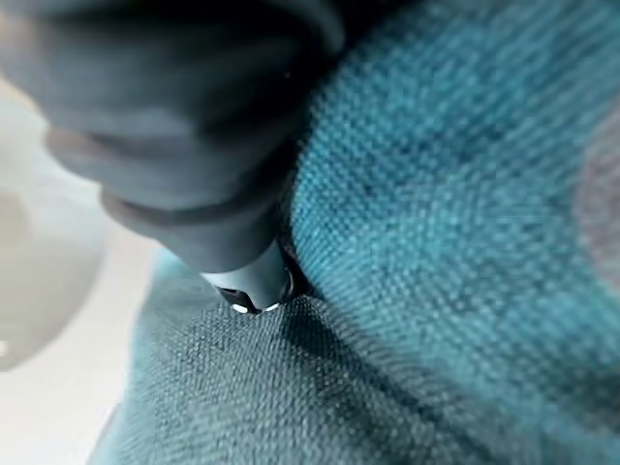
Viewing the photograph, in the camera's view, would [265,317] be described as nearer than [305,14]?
No

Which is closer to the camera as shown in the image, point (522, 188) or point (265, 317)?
point (522, 188)

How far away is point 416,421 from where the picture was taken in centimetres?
8.6

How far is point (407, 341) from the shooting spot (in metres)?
0.084

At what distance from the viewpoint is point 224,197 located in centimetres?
8.2

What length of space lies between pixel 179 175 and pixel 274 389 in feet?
0.208

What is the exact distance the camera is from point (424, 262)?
75 millimetres

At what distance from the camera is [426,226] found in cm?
7.2

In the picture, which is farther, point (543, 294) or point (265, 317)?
point (265, 317)

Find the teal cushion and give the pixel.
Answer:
[464,194]

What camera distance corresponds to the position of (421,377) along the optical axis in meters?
0.085

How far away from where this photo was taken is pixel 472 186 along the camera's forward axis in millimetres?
65

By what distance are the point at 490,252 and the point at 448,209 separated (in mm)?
13

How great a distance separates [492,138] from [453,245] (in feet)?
0.077

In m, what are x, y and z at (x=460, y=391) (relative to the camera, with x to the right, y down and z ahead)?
(0.043, 0.037, 0.079)

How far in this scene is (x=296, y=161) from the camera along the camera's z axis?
76 millimetres

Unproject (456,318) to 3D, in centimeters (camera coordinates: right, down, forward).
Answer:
(3.9, 1.7, 7.3)
